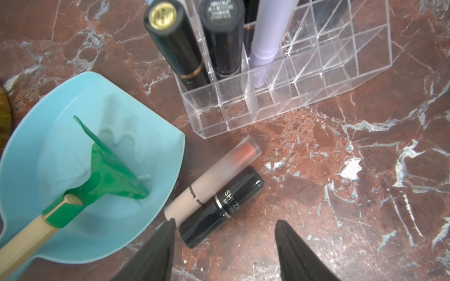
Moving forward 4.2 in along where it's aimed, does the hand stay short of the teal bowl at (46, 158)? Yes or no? no
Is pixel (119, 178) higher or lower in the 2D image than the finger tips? higher
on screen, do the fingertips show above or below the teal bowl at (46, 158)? below
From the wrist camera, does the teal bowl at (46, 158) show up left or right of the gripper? left
